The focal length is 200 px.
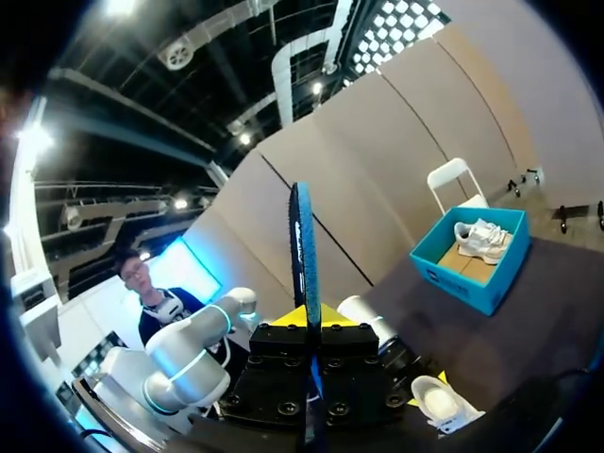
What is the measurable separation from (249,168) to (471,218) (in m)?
1.605

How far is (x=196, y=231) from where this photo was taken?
1.810 metres

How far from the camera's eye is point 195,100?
3124 mm

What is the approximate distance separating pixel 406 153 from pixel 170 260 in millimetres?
2454

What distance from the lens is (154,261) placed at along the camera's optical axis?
1.419 m

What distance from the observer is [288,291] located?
2079 mm

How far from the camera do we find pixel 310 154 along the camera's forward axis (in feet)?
5.305

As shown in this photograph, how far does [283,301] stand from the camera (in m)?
2.068

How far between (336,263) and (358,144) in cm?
110.0

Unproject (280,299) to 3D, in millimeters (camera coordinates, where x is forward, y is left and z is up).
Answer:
(2061, 376, -737)

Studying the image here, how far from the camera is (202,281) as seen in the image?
64.38 inches

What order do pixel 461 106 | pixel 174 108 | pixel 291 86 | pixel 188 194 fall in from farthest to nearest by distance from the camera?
pixel 188 194, pixel 291 86, pixel 174 108, pixel 461 106

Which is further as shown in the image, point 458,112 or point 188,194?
point 188,194

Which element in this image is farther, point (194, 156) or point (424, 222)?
point (194, 156)

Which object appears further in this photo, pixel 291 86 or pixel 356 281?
pixel 291 86

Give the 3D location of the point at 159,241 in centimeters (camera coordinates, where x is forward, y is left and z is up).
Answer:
(501.5, 504.7, -29.5)

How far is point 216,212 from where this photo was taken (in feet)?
6.119

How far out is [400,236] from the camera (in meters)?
1.878

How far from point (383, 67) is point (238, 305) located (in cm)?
218.9

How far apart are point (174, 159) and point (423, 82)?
551.1 centimetres

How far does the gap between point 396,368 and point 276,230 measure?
5.111 feet

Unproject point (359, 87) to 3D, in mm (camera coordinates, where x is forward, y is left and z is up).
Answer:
(1487, -415, 1372)

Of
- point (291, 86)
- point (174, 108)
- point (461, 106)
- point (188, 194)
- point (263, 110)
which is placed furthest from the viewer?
point (188, 194)
